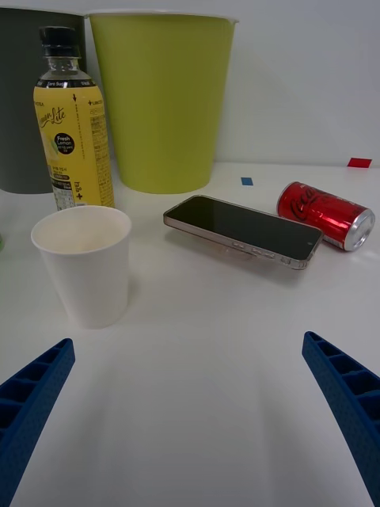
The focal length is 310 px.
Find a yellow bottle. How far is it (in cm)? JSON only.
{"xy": [73, 126], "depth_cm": 28.2}
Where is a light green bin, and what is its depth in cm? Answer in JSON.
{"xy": [163, 104], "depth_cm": 40.8}
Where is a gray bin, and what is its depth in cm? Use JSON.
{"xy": [28, 120], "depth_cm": 40.6}
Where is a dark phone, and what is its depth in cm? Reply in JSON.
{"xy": [244, 229], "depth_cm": 32.4}
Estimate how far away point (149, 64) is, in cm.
37.7
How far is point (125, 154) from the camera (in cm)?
47.1
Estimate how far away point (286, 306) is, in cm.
28.7
